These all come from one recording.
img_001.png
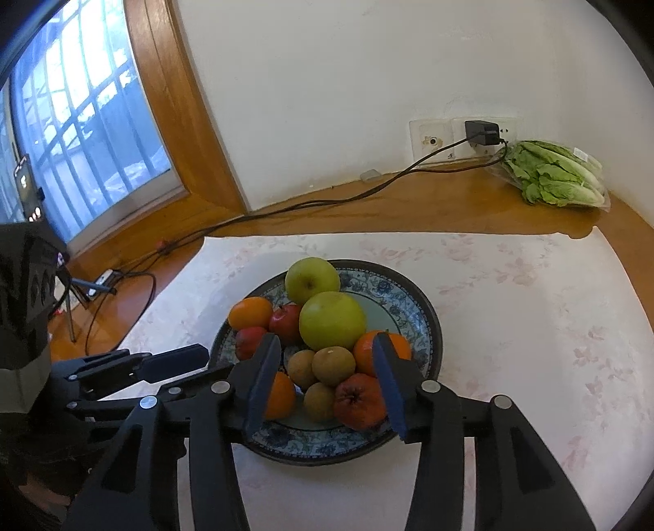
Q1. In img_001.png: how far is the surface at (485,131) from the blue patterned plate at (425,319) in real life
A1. I get 37 cm.

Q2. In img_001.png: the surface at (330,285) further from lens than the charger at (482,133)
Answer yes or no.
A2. no

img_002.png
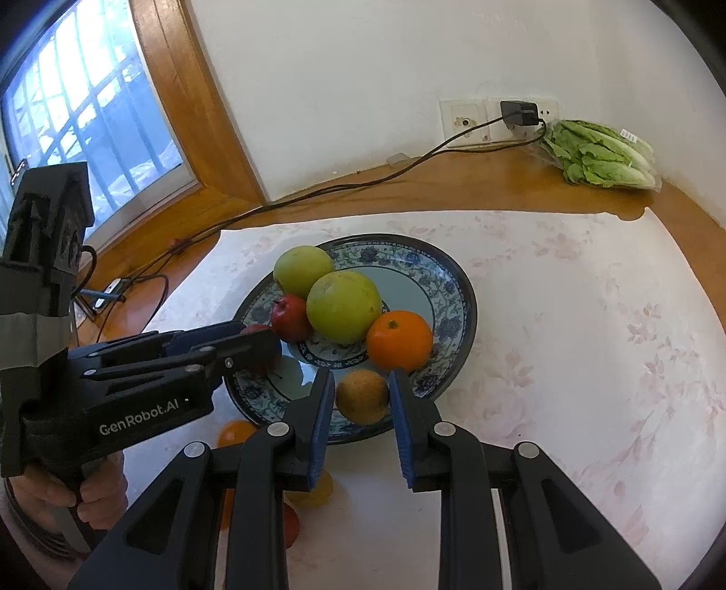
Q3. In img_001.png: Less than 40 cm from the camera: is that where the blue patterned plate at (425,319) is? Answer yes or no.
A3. yes

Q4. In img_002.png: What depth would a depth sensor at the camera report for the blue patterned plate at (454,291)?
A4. It's about 18 cm away.

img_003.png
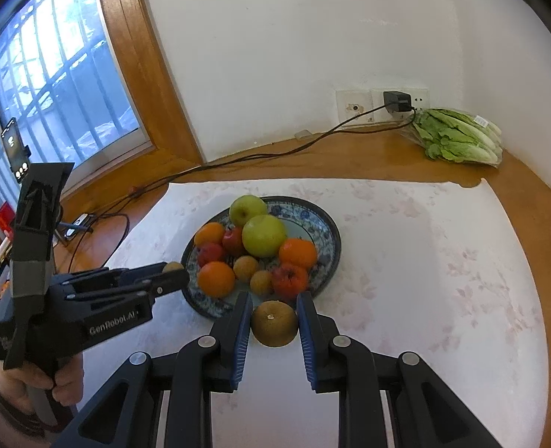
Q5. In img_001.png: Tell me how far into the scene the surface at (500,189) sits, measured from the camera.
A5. It's roughly 31 cm from the lens.

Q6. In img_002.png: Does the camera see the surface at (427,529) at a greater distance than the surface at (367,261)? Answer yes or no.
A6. no

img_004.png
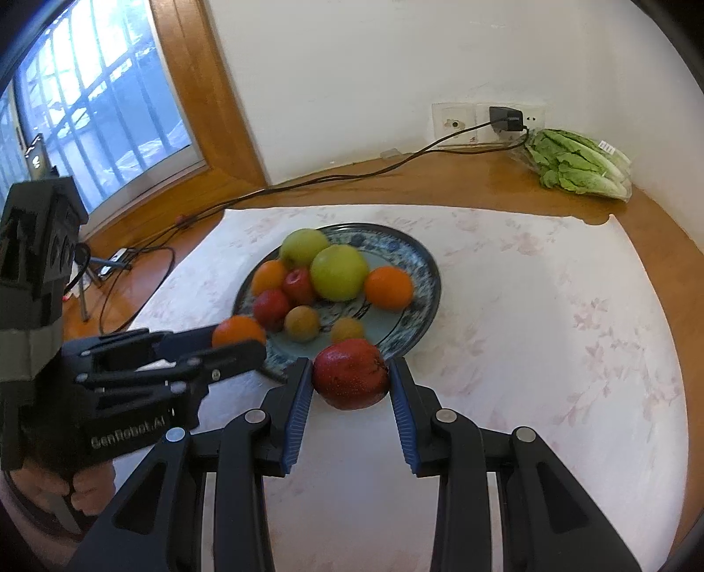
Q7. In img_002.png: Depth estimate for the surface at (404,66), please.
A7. Looks like 32 cm.

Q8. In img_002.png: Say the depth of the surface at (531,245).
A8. Maybe 21 cm.

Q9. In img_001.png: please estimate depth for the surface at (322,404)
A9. I'd estimate 13 cm.

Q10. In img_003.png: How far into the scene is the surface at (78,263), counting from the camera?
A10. Estimated at 36 cm.

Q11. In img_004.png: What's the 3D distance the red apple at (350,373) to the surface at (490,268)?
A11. Roughly 18 cm.

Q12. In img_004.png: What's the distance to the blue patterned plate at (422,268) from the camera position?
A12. The blue patterned plate at (422,268) sits about 22 cm away.

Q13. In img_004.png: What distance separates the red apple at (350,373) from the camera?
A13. Looks like 11 cm.

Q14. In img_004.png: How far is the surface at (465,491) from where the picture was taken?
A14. That's 5 cm.

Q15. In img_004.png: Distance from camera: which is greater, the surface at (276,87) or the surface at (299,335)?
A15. The surface at (276,87) is deeper.

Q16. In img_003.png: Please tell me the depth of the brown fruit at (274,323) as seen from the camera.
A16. It's about 10 cm away.

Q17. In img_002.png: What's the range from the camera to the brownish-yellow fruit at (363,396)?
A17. 12 cm, roughly.

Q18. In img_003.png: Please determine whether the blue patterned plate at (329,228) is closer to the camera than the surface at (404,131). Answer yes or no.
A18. yes

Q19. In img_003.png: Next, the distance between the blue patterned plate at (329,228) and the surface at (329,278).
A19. 7 cm

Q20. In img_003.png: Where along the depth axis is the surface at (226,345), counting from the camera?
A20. It's roughly 7 cm from the lens.

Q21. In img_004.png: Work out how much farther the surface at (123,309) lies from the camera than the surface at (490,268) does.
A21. Estimated 10 cm.

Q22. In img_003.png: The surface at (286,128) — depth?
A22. 50 cm from the camera.

